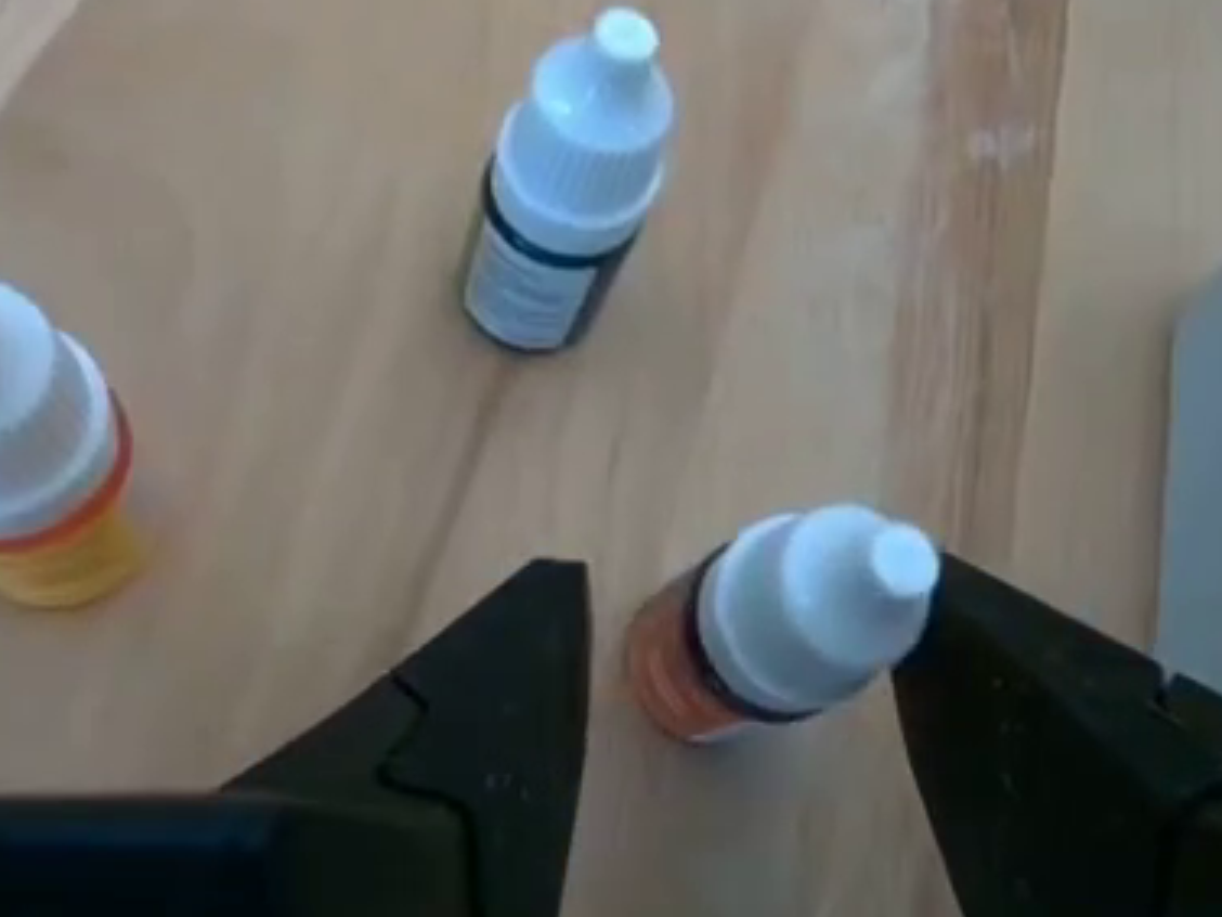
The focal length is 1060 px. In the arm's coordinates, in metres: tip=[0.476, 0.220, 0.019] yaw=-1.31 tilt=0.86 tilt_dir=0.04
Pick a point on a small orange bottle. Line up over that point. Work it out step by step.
Small orange bottle: at (771, 629)
Where the gripper would land: (739, 581)
Error right in the picture ≈ -0.004 m
Error up in the picture ≈ -0.010 m
Picture right, in the arm's axes = (cos(yaw), sin(yaw)) = (cos(-1.31), sin(-1.31)) = (0.258, -0.966)
Picture up, in the arm's axes = (-sin(yaw), cos(yaw)) = (0.966, 0.258)
Move = error right * picture right + error up * picture up = -0.004 * (0.258, -0.966) + (-0.010) * (0.966, 0.258) = (-0.011, 0.001) m
New position = tip + move = (0.476, 0.220) + (-0.011, 0.001) = (0.465, 0.221) m
Distance to move = sqrt((-0.011)^2 + 0.001^2) = 0.011 m
Lined up to begin with (within 0.02 m)? 0.011 < 0.02, so yes
